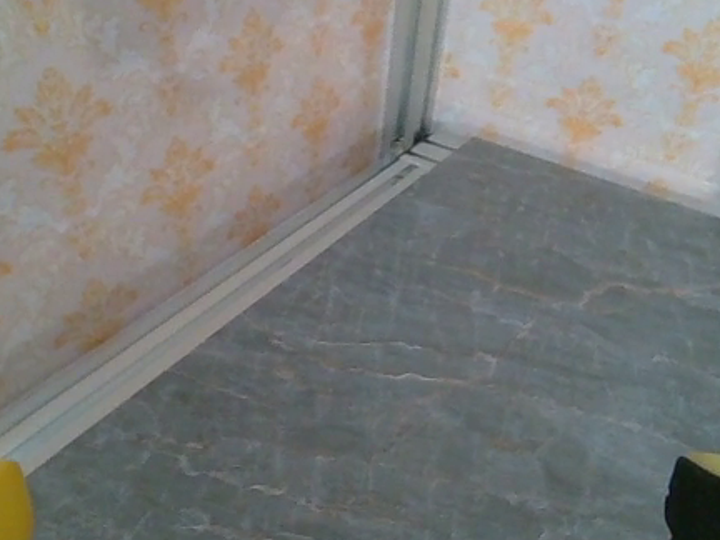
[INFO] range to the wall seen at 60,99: 30.4cm
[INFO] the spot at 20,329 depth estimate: 33.7cm
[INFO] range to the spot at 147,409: 29.5cm
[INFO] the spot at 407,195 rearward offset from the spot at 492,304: 8.9cm
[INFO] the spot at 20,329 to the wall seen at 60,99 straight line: 12.3cm
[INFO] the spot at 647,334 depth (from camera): 36.4cm
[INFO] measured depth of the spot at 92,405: 29.4cm
